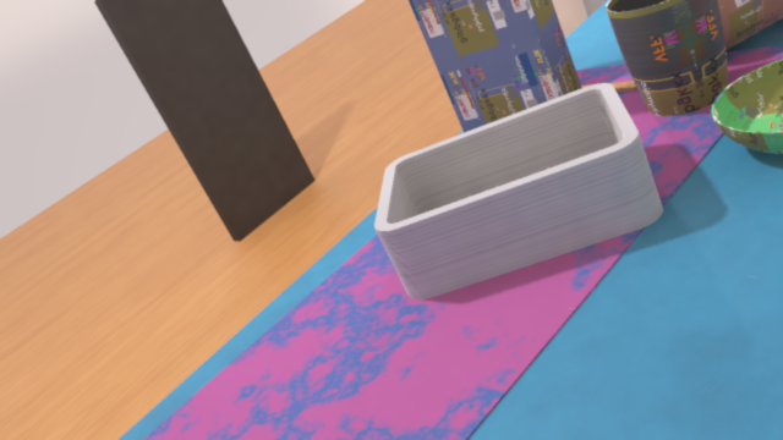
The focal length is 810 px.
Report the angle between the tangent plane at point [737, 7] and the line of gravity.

4°

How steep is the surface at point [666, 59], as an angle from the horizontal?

86°

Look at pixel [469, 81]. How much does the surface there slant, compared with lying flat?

90°

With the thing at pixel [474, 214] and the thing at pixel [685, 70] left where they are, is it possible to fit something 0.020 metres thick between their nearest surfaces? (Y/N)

Y

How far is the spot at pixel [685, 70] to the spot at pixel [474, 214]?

0.204 metres

